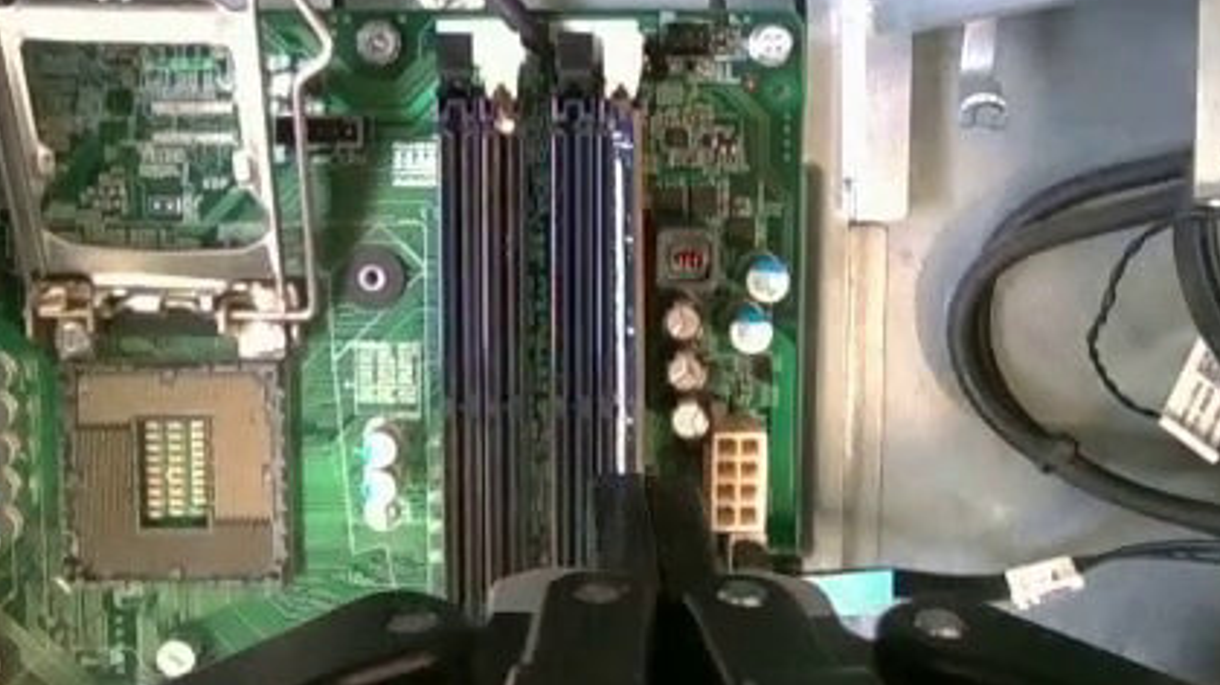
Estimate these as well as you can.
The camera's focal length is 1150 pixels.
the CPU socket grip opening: 4 cm
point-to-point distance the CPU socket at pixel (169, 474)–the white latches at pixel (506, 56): 10 cm
